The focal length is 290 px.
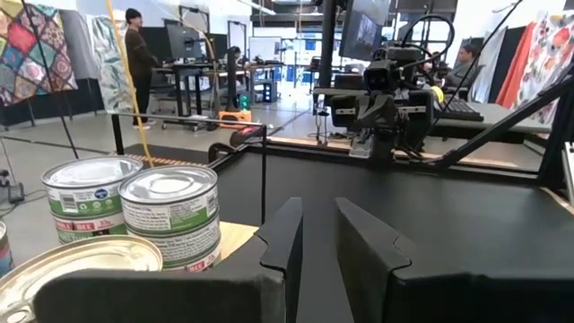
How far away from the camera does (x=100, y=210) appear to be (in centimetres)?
26.2

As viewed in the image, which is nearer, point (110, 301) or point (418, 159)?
point (110, 301)

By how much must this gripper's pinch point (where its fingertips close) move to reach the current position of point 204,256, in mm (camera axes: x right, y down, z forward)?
(-88, 66, 159)

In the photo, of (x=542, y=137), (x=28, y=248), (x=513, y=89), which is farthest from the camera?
(x=513, y=89)

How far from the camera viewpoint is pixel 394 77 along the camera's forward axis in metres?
0.531

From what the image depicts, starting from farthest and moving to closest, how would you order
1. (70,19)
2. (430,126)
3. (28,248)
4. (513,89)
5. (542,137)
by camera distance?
(70,19) > (513,89) > (28,248) > (542,137) > (430,126)

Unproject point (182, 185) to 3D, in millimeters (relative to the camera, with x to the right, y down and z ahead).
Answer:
(-96, 19, 261)

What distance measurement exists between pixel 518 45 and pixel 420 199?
5.146 metres

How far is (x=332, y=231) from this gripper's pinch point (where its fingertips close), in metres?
0.358

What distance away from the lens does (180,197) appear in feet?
0.790

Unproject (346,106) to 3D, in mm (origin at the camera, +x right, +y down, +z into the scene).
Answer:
(113, -115, 572)

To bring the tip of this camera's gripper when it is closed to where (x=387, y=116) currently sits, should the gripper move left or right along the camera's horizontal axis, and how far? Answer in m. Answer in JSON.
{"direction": "right", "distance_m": 0.164}

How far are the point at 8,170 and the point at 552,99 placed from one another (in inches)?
153.33

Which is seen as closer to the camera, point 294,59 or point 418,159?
point 418,159

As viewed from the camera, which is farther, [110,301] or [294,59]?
[294,59]

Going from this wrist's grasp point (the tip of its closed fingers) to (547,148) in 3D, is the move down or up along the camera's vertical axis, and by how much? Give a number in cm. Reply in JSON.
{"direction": "up", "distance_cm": 5.5}

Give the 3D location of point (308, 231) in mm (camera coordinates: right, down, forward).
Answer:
(30, 103, 451)

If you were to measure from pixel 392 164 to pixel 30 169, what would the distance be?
3.552 m

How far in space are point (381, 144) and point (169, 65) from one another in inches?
162.83

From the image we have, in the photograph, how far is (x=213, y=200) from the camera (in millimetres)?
266

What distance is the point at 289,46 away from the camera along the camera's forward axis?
5.108 metres

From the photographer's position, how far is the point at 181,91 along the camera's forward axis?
4716 millimetres

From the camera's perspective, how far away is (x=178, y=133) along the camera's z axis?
170.25 inches

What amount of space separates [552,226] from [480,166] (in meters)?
0.264

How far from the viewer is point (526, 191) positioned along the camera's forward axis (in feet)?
1.997

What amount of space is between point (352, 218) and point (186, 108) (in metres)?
5.076

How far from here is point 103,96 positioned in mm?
5336
